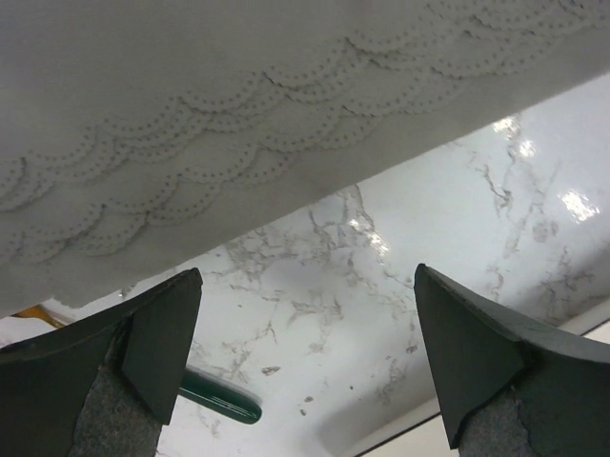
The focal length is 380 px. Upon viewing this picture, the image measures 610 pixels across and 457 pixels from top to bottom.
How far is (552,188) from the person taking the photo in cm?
17.6

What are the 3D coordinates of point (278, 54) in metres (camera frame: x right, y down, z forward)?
(-0.012, -0.065, 0.138)

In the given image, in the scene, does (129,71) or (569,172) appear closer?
(129,71)

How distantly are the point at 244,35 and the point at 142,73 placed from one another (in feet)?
0.137

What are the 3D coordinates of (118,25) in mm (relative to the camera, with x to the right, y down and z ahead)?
(-69, -74, 133)

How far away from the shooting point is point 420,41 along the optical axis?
0.139 meters

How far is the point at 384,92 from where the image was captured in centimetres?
14.6

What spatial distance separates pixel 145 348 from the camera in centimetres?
10.0

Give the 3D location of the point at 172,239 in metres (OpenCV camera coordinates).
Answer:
(-0.066, 0.005, 0.177)

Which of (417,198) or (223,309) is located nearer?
(417,198)

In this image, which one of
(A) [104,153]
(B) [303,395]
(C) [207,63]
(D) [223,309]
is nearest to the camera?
(C) [207,63]

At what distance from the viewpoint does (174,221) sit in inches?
6.86

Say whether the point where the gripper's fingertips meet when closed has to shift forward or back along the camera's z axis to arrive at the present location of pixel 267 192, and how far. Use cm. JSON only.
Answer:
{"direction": "forward", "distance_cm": 2.1}

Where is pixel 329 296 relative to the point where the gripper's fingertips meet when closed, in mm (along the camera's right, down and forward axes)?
(11, 17, 48)

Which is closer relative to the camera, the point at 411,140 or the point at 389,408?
the point at 411,140

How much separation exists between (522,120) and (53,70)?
192 mm

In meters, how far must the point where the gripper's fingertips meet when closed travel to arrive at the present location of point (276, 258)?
0.040

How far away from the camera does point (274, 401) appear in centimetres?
22.8

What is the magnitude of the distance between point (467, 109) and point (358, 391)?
17.1 centimetres

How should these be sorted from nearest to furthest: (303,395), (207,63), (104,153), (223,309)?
(207,63)
(104,153)
(223,309)
(303,395)

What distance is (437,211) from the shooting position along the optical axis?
0.179 m

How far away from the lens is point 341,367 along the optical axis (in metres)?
0.219

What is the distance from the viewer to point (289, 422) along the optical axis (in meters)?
0.237

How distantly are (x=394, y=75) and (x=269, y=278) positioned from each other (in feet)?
0.362

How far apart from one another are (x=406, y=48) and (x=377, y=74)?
1.4 centimetres

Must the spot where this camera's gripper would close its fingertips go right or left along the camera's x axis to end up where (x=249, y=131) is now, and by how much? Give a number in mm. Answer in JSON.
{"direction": "left", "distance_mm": 24}

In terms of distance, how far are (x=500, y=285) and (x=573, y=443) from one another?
0.483 feet
